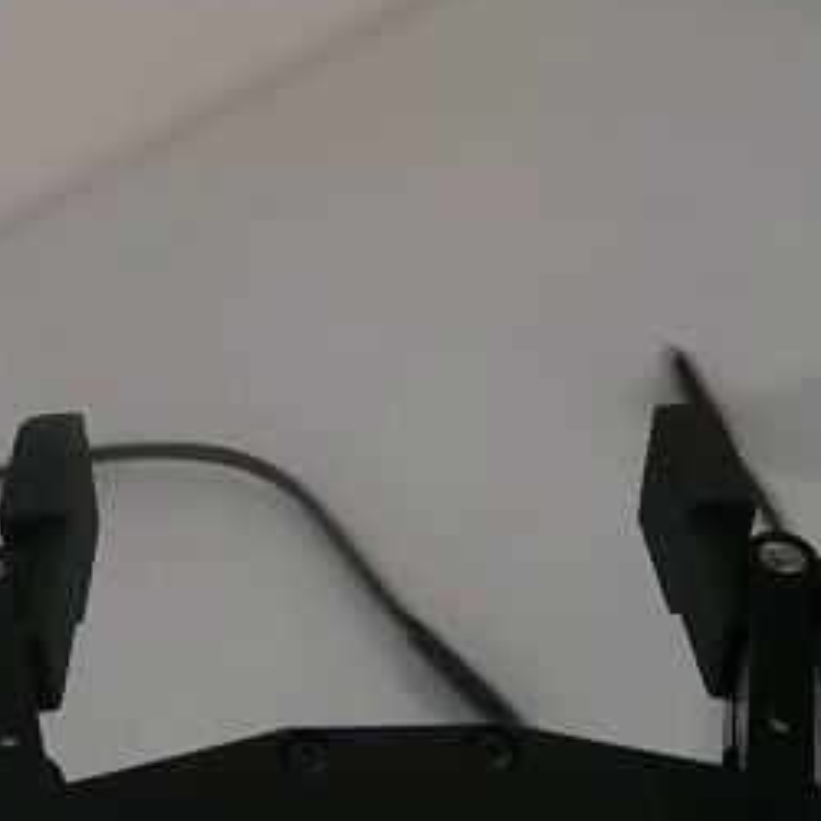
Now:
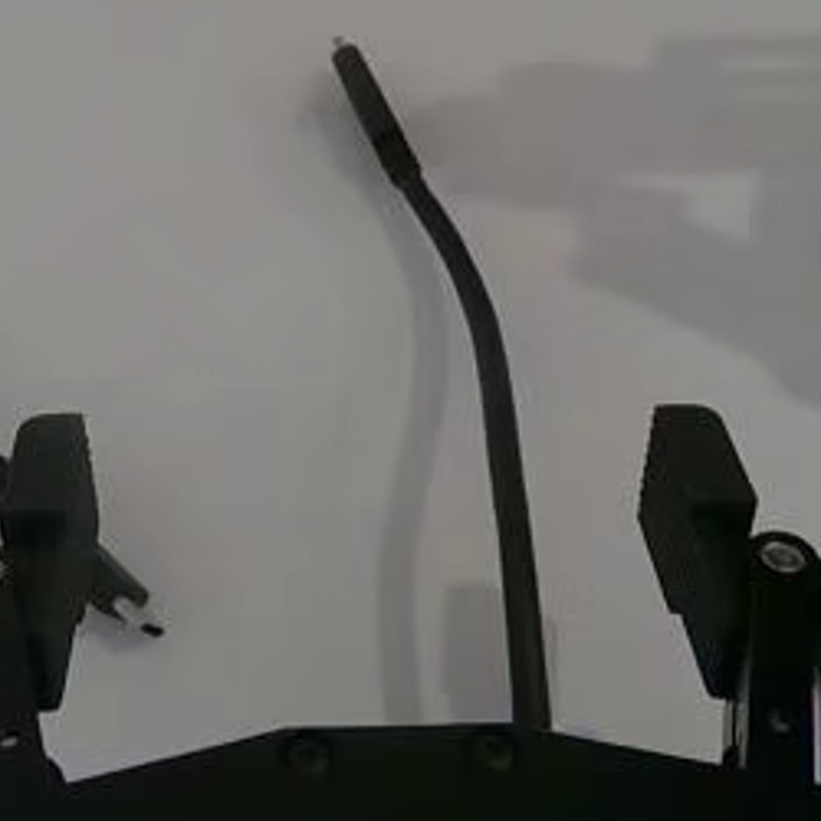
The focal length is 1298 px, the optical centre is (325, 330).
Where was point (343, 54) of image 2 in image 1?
[677, 357]
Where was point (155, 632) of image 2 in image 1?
hidden
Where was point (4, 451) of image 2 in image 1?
[419, 625]
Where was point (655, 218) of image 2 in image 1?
out of view
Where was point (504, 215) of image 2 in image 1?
[795, 485]
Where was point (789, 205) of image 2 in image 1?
out of view
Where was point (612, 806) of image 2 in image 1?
on the gripper
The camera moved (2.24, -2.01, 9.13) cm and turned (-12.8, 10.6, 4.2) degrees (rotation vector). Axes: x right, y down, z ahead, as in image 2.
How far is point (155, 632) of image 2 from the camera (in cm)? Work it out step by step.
In image 1: hidden, so can't triangulate
Estimated depth ≈ 19.7 cm
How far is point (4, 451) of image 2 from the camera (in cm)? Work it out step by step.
In image 1: (419, 625)
Lens distortion: small
With the camera's turn undone = (419, 625) rotated by (12.8, -10.6, -4.2) degrees = (188, 331)
Parallax in x = 188 − 4 = 184 px
Pixels from centre = 188 − 325 = -137 px
Depth = (focal length × move right − pixels from centre × move ahead) / parallax = (1298 × 2.24 − (-137) × 9.13) / 184 = (2907.52 − (-1250.81)) / 184 = 4158.33 / 184 = 22.6 cm
